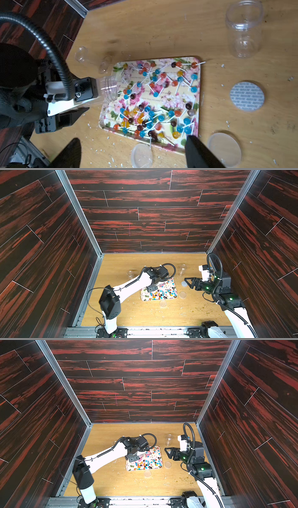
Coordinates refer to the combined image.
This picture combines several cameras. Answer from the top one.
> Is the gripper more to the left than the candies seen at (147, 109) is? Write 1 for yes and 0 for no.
1
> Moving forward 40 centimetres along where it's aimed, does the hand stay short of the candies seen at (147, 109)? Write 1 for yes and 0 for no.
0
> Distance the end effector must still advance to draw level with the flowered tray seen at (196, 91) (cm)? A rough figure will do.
21 centimetres.
